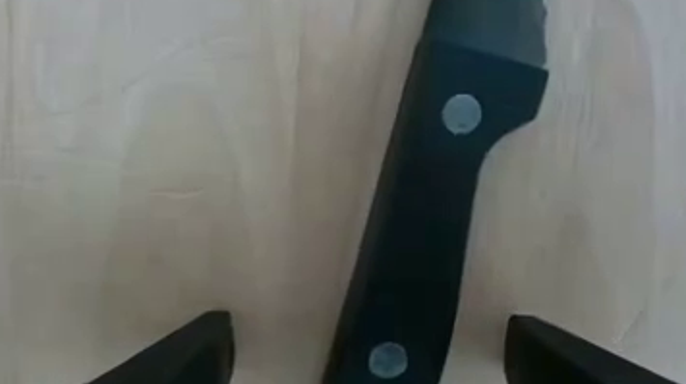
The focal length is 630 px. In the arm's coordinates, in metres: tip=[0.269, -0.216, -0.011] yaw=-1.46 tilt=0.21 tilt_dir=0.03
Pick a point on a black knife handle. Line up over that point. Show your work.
Black knife handle: pixel (397, 342)
Where the gripper would land: (364, 341)
Offset right in the image ~ 0.004 m
Offset up in the image ~ 0.003 m
Image right, in the arm's axes = (cos(yaw), sin(yaw)) = (cos(-1.46), sin(-1.46)) = (0.111, -0.994)
Image up, in the arm's axes = (-sin(yaw), cos(yaw)) = (0.994, 0.111)
Move = offset right * image right + offset up * image up = 0.004 * (0.111, -0.994) + 0.003 * (0.994, 0.111) = (0.003, -0.004) m
New position = tip + move = (0.269, -0.216) + (0.003, -0.004) = (0.272, -0.220) m
Distance to move = sqrt(0.003**2 + (-0.004)**2) = 0.005 m
Lined up before moving (within 0.02 m)? 0.005 < 0.02, so yes
